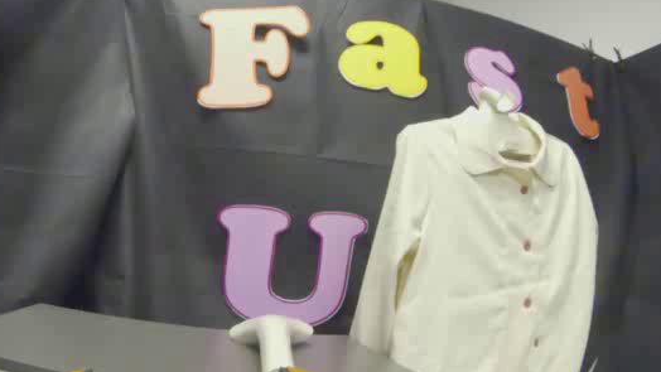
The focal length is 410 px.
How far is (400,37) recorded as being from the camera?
3.639 feet

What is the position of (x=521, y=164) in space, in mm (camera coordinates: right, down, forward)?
(328, -42, 645)

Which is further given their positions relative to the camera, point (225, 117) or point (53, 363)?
point (225, 117)

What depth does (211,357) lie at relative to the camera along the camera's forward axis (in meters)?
0.416

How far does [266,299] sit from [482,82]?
922 millimetres

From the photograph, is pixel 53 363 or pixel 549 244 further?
pixel 549 244

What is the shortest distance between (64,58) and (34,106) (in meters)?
0.156

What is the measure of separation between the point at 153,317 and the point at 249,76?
67.8 cm

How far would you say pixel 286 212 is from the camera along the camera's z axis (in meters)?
0.901

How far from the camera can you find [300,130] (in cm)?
94.6

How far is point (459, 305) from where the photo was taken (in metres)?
0.545

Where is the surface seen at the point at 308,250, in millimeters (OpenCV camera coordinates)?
(-45, 159, 894)

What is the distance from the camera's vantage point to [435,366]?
0.503 m

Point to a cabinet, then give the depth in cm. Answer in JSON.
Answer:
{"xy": [85, 361], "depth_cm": 30.9}

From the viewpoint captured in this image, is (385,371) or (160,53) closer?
(385,371)

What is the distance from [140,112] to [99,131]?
0.146 meters

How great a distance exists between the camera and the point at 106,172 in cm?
70.1

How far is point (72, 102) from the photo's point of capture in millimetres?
657

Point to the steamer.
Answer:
(271, 338)
